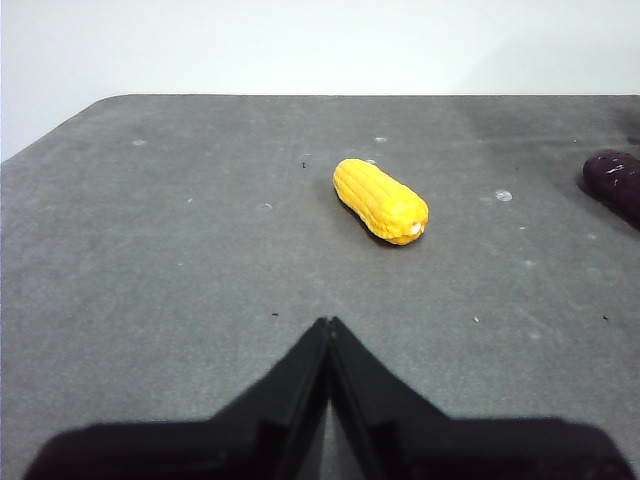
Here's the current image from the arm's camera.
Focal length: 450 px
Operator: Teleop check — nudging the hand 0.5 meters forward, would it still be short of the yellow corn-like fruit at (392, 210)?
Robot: No
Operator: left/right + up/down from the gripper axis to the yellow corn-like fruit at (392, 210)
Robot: The sideways and vertical offset from the gripper's axis to the yellow corn-like fruit at (392, 210) is 0.05 meters to the right and 0.03 meters down.
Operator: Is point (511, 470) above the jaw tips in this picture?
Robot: No.
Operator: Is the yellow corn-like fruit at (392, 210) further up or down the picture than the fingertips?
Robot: The yellow corn-like fruit at (392, 210) is further up in the picture.
